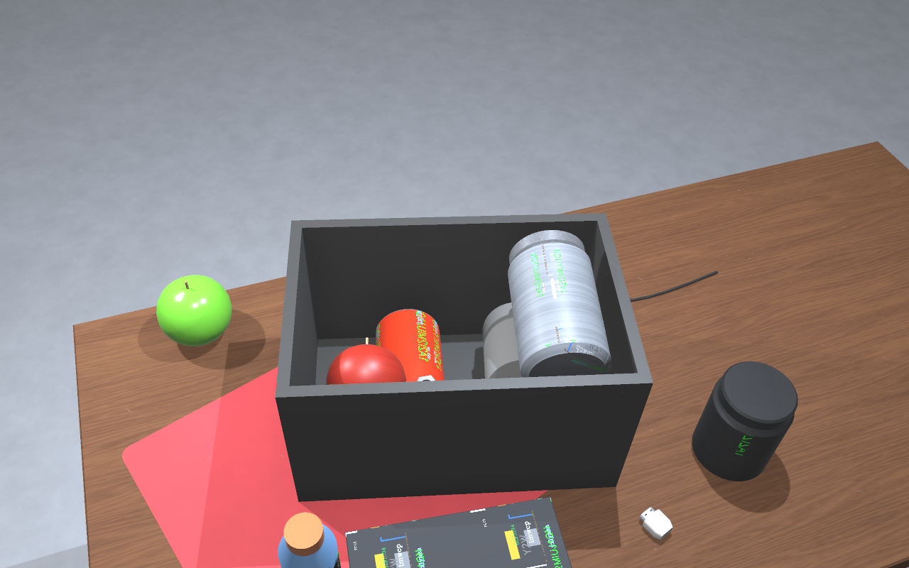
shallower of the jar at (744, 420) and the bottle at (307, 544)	bottle
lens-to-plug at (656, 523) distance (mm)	754
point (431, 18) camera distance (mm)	2655
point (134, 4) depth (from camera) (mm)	2652
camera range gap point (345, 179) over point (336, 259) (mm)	1307
